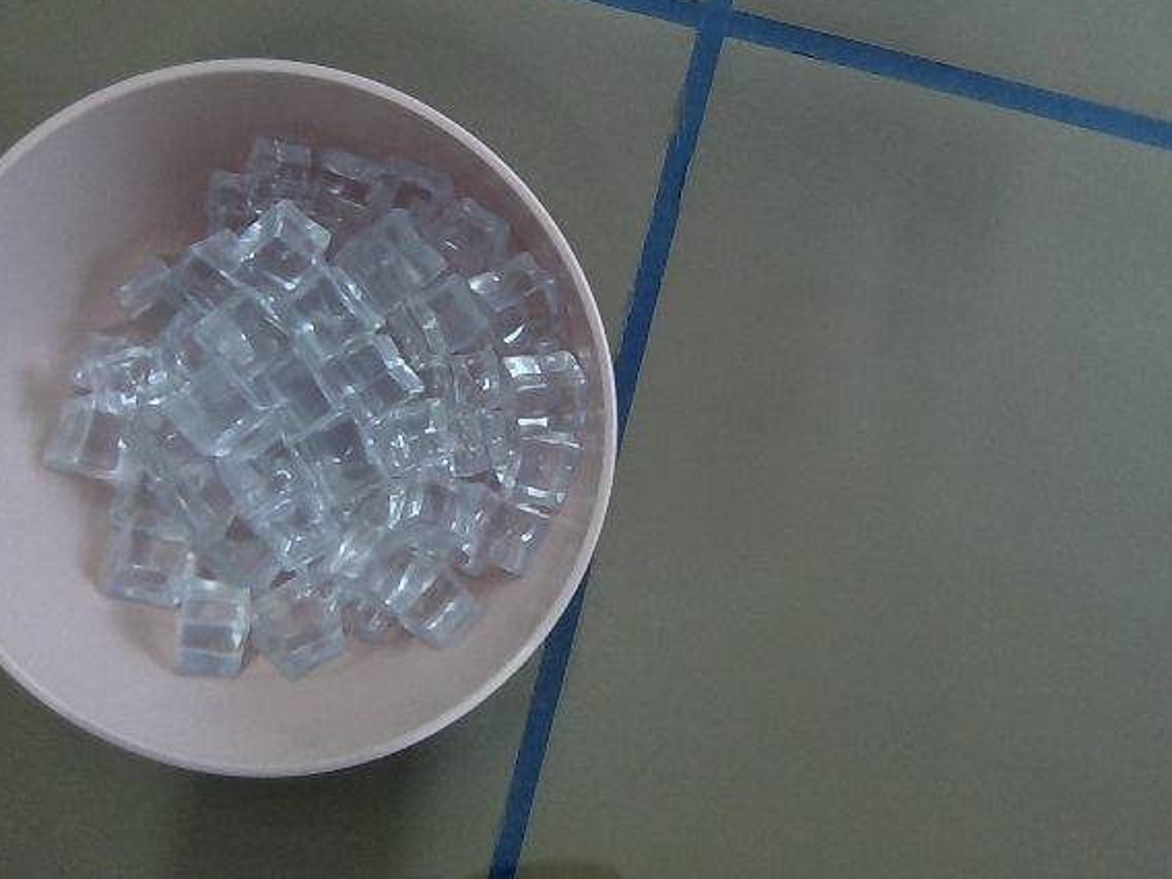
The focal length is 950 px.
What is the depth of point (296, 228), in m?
0.309
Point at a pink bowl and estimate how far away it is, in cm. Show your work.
Pixel: (100, 192)
Opposite edges: (303, 64), (303, 772)
Span in pixels = 772 - 64 = 708 px
Real span: about 20.1 cm
Distance from the camera = focal length * real span / span in pixels = 950 * 20.1 / 708 = 27.0 cm
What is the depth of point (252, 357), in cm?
30.8
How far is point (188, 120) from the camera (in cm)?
28.5
